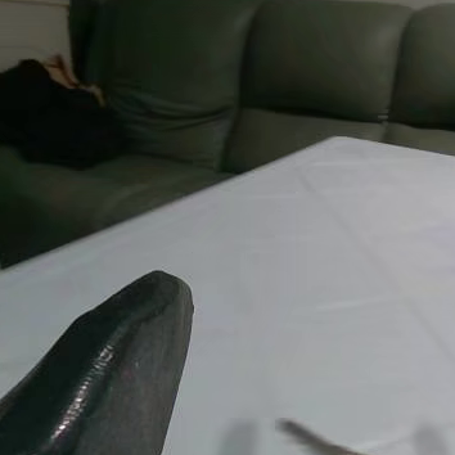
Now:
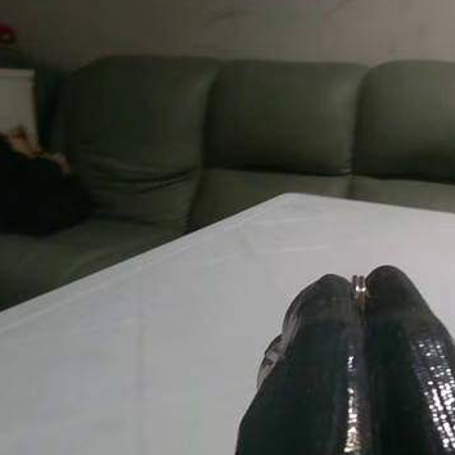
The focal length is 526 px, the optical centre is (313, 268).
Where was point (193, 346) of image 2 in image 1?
[287, 275]
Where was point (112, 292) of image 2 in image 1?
[200, 223]
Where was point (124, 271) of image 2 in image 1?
[205, 204]
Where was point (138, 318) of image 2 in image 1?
[230, 247]
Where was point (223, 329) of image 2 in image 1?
[310, 262]
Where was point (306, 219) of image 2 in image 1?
[360, 163]
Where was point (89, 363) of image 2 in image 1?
[198, 284]
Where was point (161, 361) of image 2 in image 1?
[262, 286]
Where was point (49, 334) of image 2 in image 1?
[155, 257]
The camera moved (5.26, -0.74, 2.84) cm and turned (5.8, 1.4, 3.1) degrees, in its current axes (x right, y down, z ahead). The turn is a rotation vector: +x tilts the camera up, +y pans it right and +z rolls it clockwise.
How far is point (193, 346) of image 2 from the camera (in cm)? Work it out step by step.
Match in image 1: (287, 275)
Lens distortion: small
With the camera's turn undone = (287, 275) rotated by (-5.8, -1.4, -3.1) degrees = (276, 330)
Disparity in x = 276 - 193 = 83 px
Pixels from centre = 276 - 313 = -37 px
Depth = (focal length * move right - pixels from centre * move ahead) / disparity = (526 * 5.26 - (-37) * 2.84) / 83 = (2766.76 - (-105.08)) / 83 = 2871.84 / 83 = 34.6 cm
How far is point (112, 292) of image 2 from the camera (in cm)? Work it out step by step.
Match in image 1: (200, 223)
Lens distortion: small
With the camera's turn undone = (200, 223) rotated by (-5.8, -1.4, -3.1) degrees = (186, 283)
Disparity in x = 186 - 112 = 74 px
Pixels from centre = 186 - 313 = -127 px
Depth = (focal length * move right - pixels from centre * move ahead) / disparity = (526 * 5.26 - (-127) * 2.84) / 74 = (2766.76 - (-360.68)) / 74 = 3127.44 / 74 = 42.3 cm
